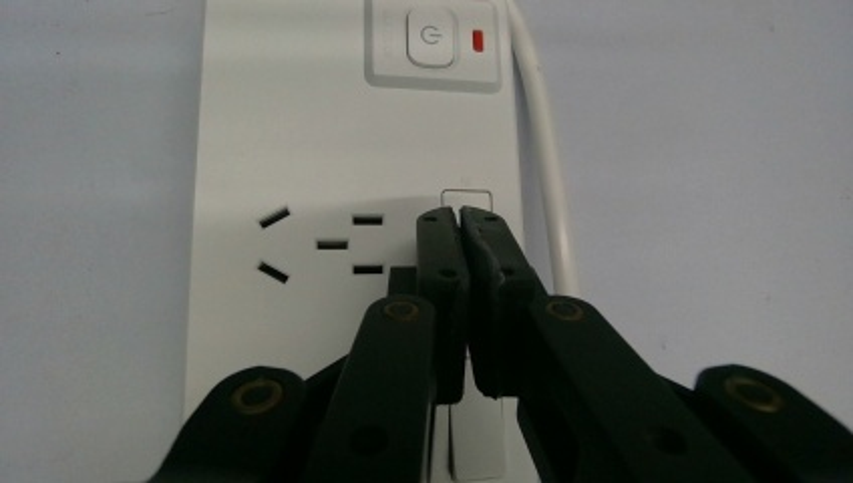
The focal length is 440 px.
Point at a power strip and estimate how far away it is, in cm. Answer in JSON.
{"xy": [357, 123], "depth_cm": 11.6}
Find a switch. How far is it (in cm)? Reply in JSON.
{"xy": [431, 23], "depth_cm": 12.2}
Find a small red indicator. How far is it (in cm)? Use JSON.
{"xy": [477, 41], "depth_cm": 12.4}
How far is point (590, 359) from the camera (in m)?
0.062
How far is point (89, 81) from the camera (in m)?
0.129
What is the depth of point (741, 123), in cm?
16.7
